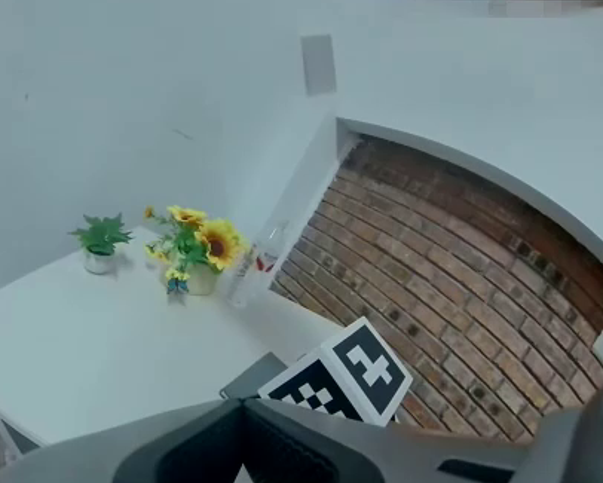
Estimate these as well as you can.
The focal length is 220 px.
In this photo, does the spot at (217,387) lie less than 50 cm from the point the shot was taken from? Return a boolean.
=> True
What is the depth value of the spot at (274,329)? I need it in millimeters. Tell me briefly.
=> The distance from the camera to the spot at (274,329) is 485 mm.
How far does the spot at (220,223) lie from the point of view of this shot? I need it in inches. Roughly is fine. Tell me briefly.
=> The depth of the spot at (220,223) is 18 in.
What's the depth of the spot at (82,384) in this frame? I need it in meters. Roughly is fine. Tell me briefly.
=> The range from the camera to the spot at (82,384) is 0.13 m.
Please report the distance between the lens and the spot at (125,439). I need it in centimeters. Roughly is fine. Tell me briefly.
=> Relative to the camera, the spot at (125,439) sits at a depth of 4 cm.
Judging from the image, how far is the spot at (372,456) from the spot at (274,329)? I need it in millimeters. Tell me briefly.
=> Taking depth into account, the spot at (372,456) and the spot at (274,329) are 462 mm apart.
